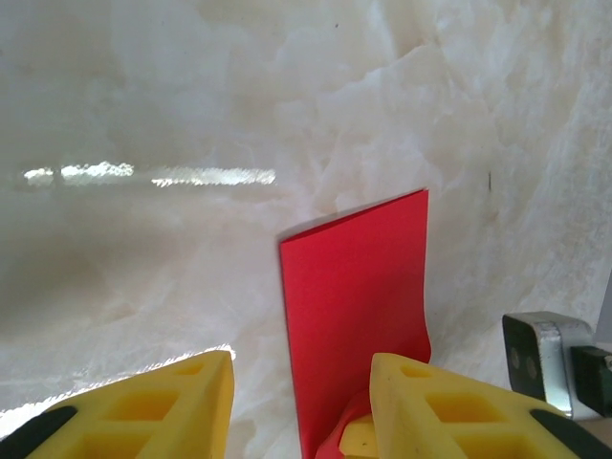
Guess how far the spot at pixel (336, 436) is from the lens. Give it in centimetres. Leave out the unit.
18.4
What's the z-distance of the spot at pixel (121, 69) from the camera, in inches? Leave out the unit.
3.9
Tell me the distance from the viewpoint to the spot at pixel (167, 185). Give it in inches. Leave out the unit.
4.5
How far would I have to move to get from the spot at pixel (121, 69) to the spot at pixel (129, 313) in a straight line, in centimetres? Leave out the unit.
7.0
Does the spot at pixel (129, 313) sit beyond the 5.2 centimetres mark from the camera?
Yes.
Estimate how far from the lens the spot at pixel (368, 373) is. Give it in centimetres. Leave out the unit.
19.8
